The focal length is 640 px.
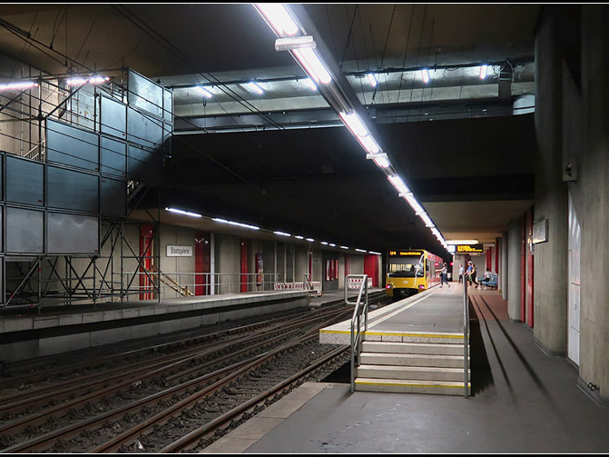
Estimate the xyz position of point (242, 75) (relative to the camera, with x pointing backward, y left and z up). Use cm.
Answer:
(-2684, 261, 640)

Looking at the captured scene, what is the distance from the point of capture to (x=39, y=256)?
1425 centimetres

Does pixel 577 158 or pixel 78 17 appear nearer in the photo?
pixel 577 158

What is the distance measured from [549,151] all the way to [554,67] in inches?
62.8

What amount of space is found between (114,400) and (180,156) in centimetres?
1280

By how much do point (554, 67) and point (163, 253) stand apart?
1641 centimetres

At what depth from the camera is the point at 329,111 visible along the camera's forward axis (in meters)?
33.5

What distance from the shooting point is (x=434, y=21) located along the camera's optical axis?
17.6m

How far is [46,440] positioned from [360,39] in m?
15.0

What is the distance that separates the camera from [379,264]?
67472 mm

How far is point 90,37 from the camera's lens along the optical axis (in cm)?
1768

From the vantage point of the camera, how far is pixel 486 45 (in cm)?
2170

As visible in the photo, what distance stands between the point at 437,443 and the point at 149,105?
16.4 meters

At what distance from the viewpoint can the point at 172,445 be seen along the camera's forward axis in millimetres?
6685

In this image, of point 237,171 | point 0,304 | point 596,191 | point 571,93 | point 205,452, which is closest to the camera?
point 205,452

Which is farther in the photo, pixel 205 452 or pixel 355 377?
pixel 355 377

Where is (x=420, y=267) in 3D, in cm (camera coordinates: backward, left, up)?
(-3957, -678, -232)

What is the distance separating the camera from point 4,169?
13247 millimetres

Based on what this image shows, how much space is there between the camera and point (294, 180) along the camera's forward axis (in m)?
20.6

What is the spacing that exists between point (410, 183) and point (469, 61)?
11390 millimetres

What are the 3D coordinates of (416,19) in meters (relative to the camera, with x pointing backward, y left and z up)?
(-17.20, -2.83, 5.41)

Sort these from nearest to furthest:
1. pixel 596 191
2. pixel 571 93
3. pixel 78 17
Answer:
pixel 596 191, pixel 571 93, pixel 78 17
